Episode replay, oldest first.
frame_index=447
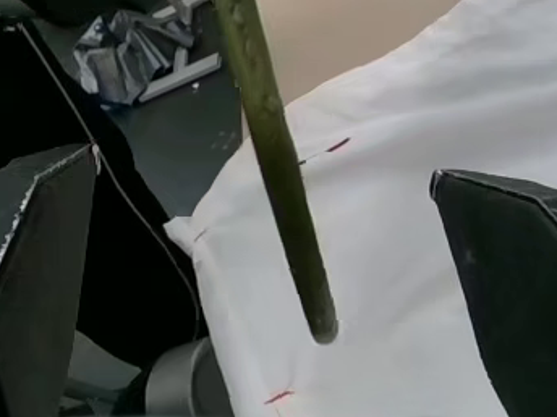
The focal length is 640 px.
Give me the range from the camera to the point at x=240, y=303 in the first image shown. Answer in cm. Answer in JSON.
{"answer_cm": 28.8}
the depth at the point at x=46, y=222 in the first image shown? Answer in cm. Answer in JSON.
{"answer_cm": 7.3}
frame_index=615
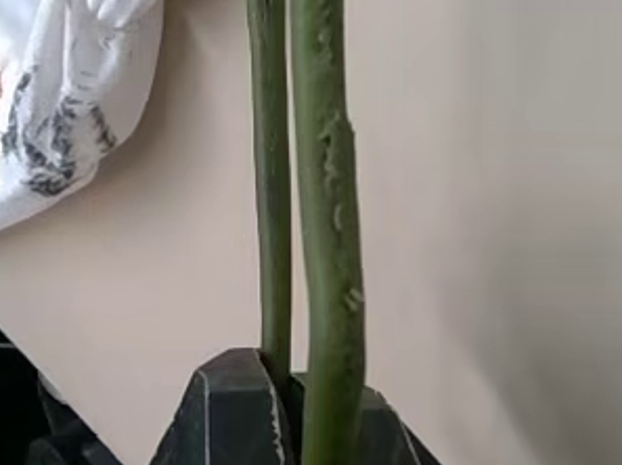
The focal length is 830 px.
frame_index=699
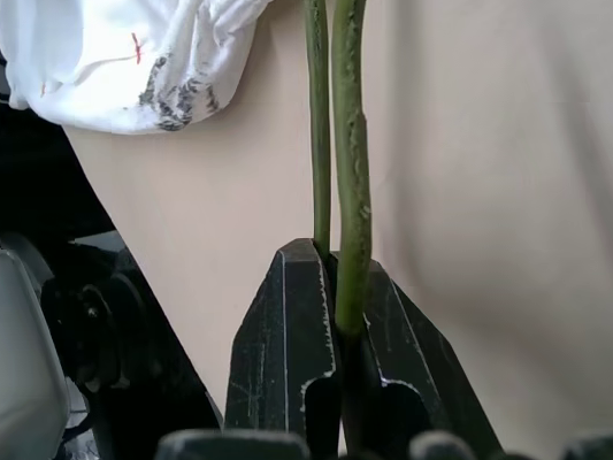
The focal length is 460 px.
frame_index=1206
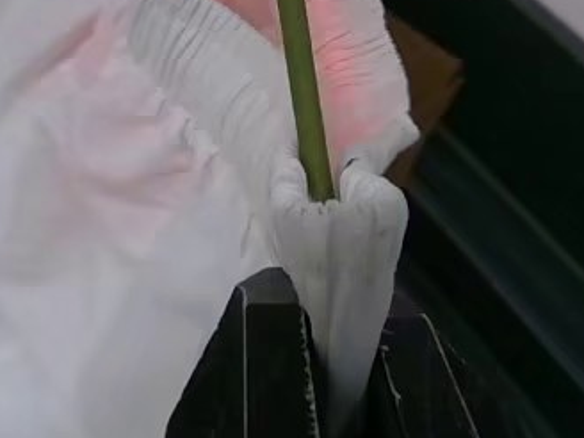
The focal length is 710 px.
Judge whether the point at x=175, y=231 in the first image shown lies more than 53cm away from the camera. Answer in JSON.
{"answer": false}
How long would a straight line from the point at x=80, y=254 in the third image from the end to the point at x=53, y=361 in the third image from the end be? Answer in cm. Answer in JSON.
{"answer_cm": 3.6}
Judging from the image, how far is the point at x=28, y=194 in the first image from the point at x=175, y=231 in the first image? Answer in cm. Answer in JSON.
{"answer_cm": 25.4}
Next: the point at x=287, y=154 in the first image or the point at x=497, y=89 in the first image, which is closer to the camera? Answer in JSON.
{"answer": "point at x=287, y=154 in the first image"}
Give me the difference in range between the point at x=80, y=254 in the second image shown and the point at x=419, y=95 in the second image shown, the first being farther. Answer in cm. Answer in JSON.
{"answer_cm": 8.5}
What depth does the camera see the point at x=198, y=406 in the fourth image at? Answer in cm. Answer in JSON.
{"answer_cm": 6.5}
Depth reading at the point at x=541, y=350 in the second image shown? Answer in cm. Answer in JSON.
{"answer_cm": 11.7}
